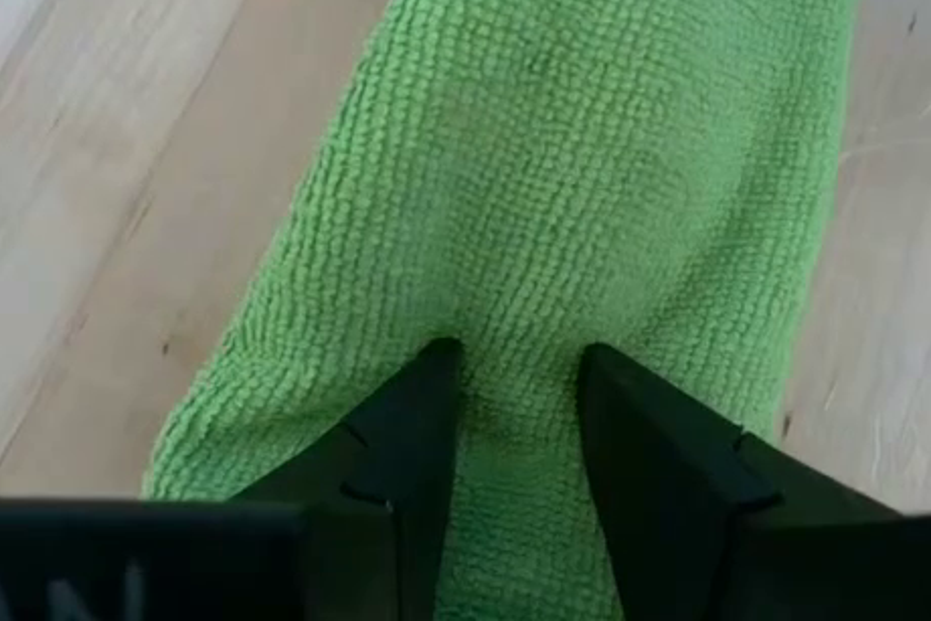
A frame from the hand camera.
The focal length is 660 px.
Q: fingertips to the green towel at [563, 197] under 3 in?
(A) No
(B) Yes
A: B
